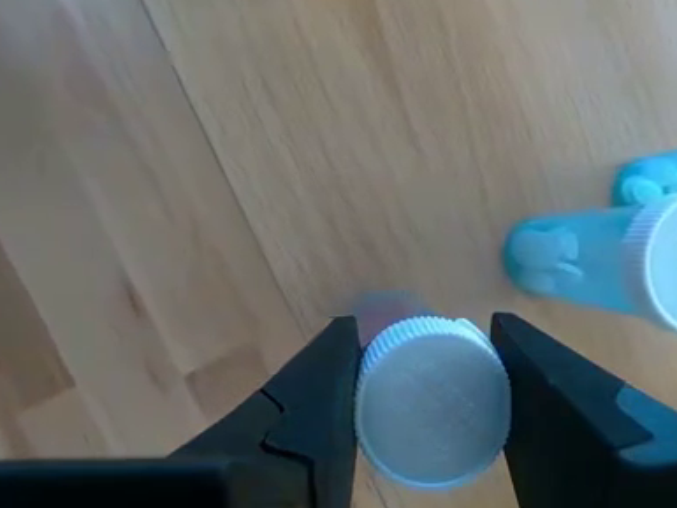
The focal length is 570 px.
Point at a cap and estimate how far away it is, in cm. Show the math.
Position in the image: (431, 384)
Endpoints: (432, 317), (432, 487)
Size in the image = 487 - 317 = 170 px
Physical size ≈ 2.7 cm
Distance = focal length * physical size / size in the image = 570 * 2.7 / 170 = 9.1 cm
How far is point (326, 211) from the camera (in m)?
0.146
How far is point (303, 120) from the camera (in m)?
0.145
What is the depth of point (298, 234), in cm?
14.5
